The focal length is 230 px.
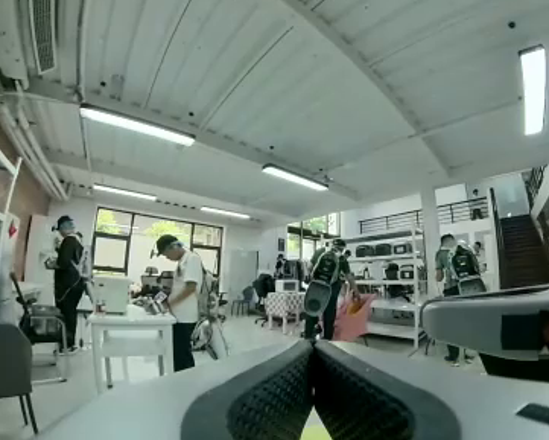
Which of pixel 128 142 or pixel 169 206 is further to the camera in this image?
pixel 169 206

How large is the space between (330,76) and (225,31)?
3.429 feet

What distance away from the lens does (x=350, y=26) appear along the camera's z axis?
1444 mm

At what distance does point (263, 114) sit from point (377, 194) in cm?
301.2

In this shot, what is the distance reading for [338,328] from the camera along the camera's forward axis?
290.5 centimetres

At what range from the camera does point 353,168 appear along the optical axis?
3780 millimetres

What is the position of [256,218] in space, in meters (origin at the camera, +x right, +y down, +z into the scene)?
(-0.493, -0.043, 6.192)

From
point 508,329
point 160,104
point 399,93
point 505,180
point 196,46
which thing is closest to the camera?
point 508,329

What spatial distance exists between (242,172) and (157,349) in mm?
3200

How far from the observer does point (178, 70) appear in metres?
1.998

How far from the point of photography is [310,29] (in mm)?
1348

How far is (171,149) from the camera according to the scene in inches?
134.82

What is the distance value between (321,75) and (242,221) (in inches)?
187.37

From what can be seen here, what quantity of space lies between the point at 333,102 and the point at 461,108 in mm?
1538

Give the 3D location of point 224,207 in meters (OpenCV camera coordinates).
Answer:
(-1.244, -0.303, 5.692)

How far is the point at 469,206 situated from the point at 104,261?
10692 mm

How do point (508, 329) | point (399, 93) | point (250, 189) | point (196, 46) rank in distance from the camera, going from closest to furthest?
point (508, 329), point (196, 46), point (399, 93), point (250, 189)

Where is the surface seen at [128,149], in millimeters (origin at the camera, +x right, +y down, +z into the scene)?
(-2349, -1116, 3383)

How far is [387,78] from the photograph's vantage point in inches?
74.31

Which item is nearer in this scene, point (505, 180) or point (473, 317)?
point (473, 317)

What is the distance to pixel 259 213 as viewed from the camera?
5.783m

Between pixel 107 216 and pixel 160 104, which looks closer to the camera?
pixel 160 104

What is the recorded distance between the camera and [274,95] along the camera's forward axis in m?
2.324
